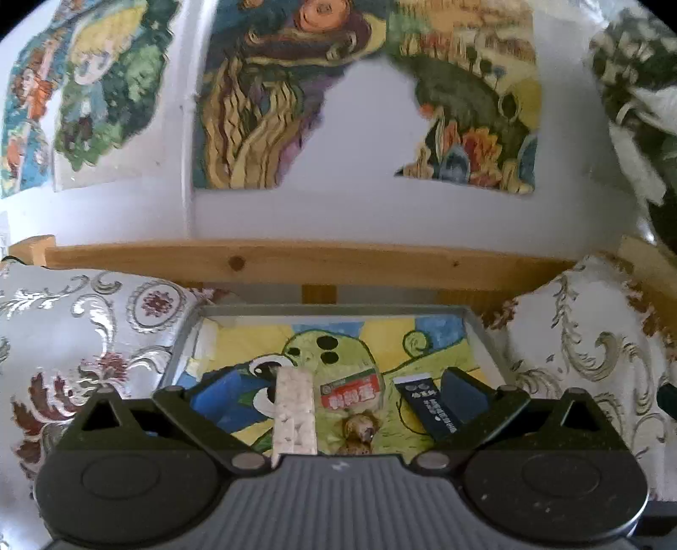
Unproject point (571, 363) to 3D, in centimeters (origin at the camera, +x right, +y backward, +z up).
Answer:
(25.7, -27.7, -7.8)

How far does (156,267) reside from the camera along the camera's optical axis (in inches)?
14.78

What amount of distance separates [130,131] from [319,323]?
419mm

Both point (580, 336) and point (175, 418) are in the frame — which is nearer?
point (175, 418)

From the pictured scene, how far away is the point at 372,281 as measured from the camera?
1.333ft

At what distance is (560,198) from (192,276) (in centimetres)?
60.4

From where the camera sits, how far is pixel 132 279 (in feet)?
1.045

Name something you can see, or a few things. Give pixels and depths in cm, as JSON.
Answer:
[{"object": "tray", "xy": [480, 334], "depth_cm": 36.1}, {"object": "red packet", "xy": [351, 391], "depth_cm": 29.7}, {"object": "white bar", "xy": [295, 413], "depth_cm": 25.7}, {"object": "dark packet", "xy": [430, 404], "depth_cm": 29.1}]

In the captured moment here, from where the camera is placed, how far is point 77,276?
279 mm

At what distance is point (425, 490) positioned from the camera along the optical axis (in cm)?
5.0

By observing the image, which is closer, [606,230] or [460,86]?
[460,86]

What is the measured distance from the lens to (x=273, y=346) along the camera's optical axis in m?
0.361

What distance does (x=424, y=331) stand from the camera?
38.9cm

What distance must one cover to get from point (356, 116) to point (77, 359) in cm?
45.2

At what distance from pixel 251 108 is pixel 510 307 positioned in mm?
446

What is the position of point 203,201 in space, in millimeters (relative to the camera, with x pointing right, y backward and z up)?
(-202, -416, 134)

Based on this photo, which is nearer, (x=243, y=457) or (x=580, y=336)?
(x=243, y=457)

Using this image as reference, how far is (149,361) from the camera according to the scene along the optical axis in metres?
0.269
